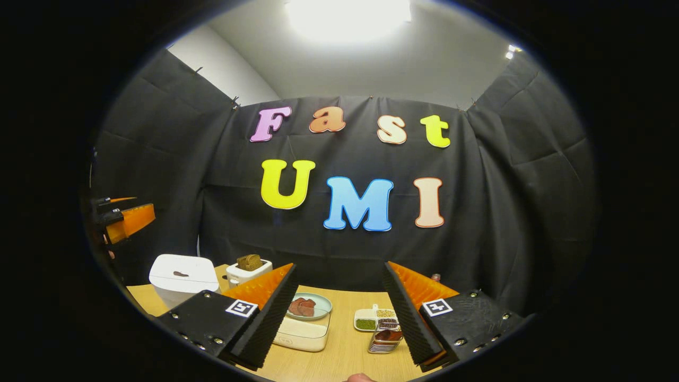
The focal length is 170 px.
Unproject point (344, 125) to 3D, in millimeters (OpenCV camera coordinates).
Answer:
(26, -524, 1058)

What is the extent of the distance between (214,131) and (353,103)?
3.880 ft

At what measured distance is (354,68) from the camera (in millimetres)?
1943

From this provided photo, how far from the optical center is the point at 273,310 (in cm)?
7.4

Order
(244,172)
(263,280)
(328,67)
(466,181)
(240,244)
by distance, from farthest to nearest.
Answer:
(328,67), (244,172), (240,244), (466,181), (263,280)

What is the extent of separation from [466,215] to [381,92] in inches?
106.38

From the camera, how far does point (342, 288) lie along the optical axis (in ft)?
2.81

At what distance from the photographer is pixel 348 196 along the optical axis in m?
0.96

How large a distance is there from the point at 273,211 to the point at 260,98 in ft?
8.65

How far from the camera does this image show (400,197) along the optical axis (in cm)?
92.8

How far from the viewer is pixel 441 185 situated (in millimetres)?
899

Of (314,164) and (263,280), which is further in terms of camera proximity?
(314,164)

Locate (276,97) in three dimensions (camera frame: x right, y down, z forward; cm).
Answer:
(-132.6, -227.5, 280.0)

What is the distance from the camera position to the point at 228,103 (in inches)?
45.52

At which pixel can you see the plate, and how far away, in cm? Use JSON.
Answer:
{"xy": [323, 305], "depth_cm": 56.0}

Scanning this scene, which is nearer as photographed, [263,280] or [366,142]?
[263,280]

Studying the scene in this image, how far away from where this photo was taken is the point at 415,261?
0.83 meters

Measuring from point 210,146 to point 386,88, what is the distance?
2.73m
